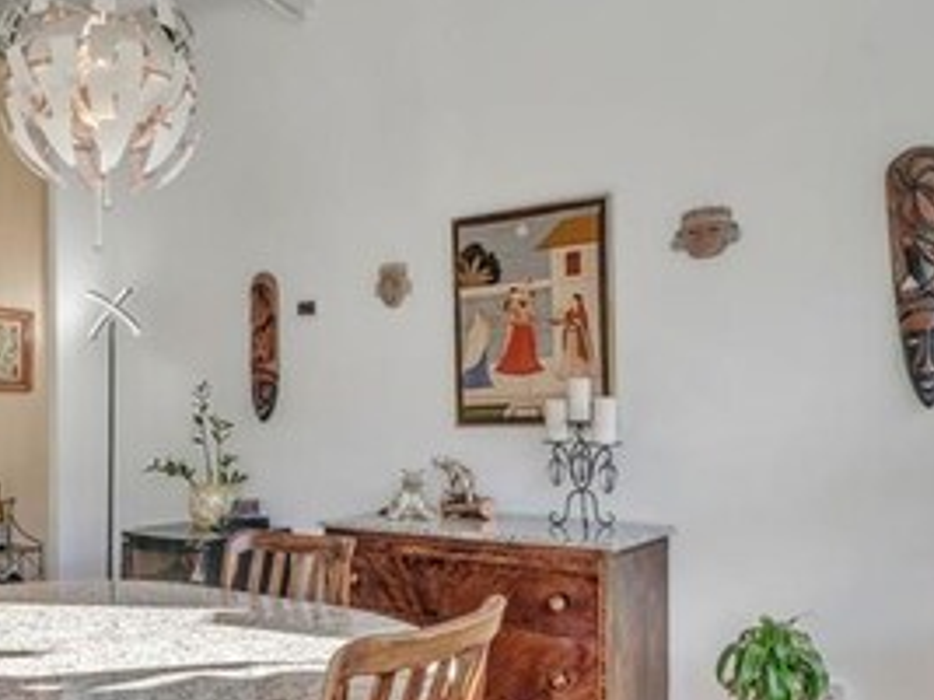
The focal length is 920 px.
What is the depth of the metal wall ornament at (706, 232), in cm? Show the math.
Edge pixels: (673, 234), (740, 234)
Physical size: about 21.6 cm
Size in pixels = 740 - 673 = 67 px
Distance from the camera = focal length * physical size / size in pixels = 920 * 21.6 / 67 = 296.6 cm
